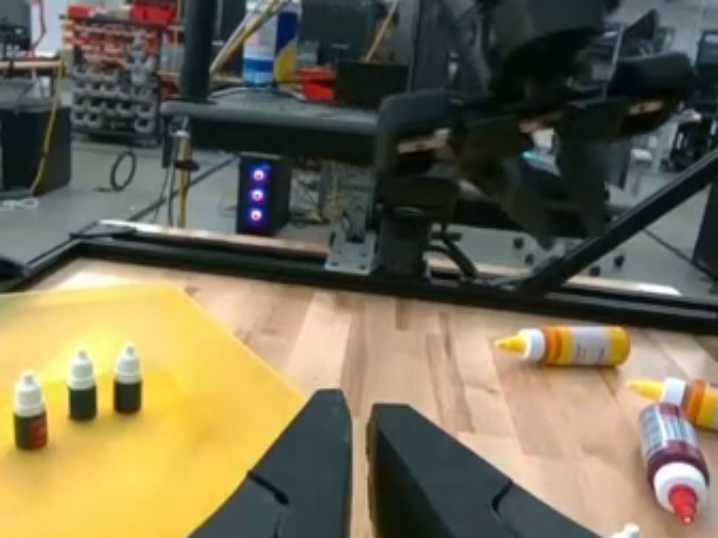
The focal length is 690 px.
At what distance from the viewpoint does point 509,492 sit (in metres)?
0.072

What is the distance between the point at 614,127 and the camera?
390 mm

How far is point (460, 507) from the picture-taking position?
0.226 feet

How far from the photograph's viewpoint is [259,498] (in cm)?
6.8

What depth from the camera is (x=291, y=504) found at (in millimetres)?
67

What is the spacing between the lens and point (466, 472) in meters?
0.077

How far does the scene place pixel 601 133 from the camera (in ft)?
1.286

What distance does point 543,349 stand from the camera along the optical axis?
25.20 inches

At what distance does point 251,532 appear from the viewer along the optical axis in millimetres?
61

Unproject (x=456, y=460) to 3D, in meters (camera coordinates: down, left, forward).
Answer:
(0.022, -0.011, 0.081)
